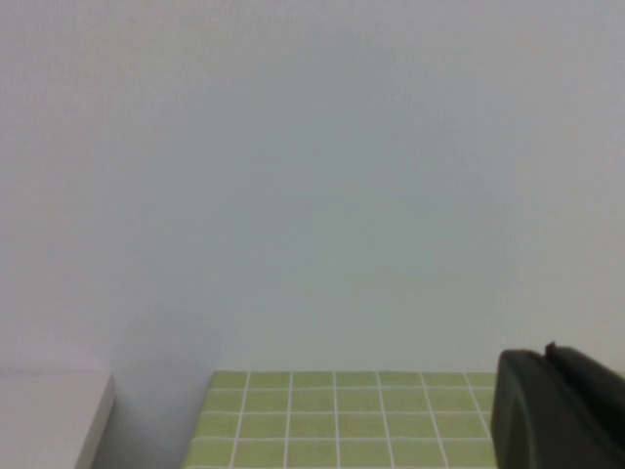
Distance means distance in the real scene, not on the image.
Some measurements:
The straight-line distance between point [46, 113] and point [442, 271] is 0.415m.
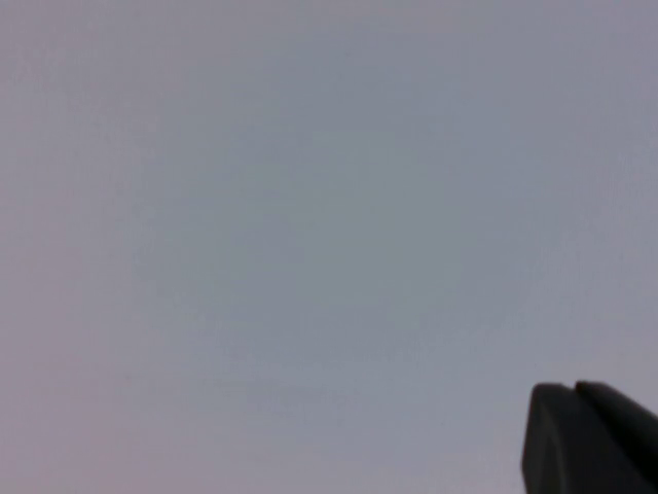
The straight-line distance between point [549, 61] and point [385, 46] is 0.104m.
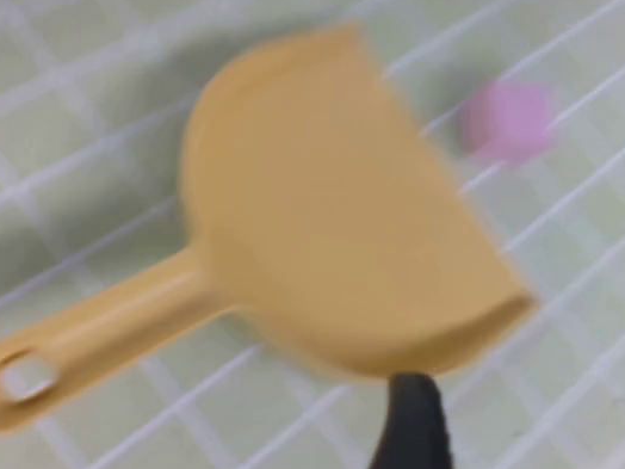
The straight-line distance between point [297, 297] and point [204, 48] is 0.142m.
